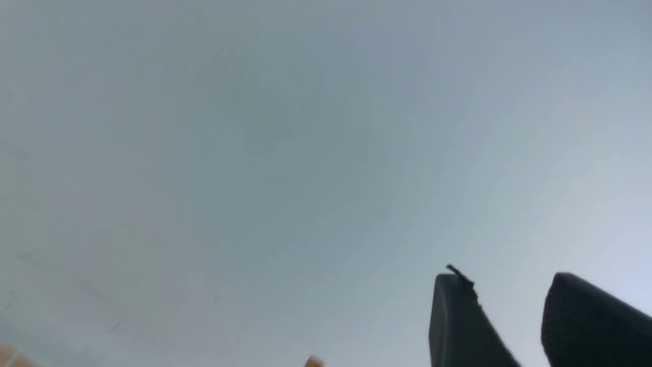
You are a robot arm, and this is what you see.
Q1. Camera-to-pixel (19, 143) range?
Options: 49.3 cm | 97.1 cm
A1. 49.3 cm

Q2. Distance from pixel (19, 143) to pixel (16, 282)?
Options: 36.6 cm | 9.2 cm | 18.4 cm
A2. 18.4 cm

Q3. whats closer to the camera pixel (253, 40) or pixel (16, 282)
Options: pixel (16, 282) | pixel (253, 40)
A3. pixel (253, 40)

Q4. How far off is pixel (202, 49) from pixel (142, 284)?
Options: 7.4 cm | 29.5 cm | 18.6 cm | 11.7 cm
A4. 29.5 cm

